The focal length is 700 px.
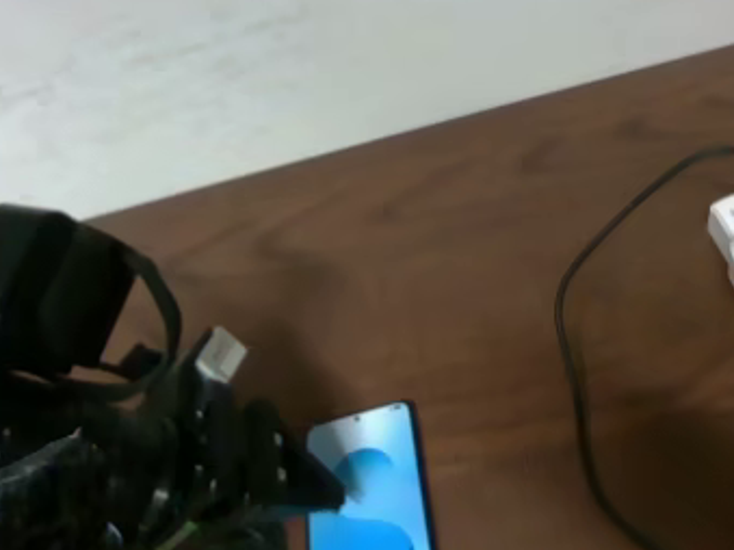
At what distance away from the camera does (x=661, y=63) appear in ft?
2.073

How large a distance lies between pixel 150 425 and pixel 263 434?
55 millimetres

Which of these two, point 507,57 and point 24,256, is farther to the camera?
point 507,57

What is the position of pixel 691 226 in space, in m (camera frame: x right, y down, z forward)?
(0.243, -0.036, 0.502)

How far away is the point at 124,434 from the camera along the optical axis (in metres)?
0.338

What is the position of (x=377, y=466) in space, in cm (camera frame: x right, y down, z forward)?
(0.8, 12.2, 45.3)

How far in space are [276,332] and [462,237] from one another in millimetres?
166

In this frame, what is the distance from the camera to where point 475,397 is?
46.9cm

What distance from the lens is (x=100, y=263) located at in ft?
1.054

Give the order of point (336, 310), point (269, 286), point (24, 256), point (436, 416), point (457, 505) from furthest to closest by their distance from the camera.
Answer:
point (269, 286) → point (336, 310) → point (436, 416) → point (457, 505) → point (24, 256)

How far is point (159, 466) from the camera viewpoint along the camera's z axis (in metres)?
0.340

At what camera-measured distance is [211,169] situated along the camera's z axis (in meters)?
0.688

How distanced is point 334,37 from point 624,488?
1.381ft

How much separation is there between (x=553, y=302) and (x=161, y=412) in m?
0.275

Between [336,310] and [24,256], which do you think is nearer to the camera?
[24,256]

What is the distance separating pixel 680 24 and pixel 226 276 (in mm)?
466

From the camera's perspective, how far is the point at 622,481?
0.399 metres

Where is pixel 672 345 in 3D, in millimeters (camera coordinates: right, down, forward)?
(201, 47, 445)

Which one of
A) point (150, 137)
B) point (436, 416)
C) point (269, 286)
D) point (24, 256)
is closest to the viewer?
point (24, 256)

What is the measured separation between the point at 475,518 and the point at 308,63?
39.9cm

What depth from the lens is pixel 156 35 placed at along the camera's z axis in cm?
58.8

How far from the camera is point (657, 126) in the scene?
1.906ft
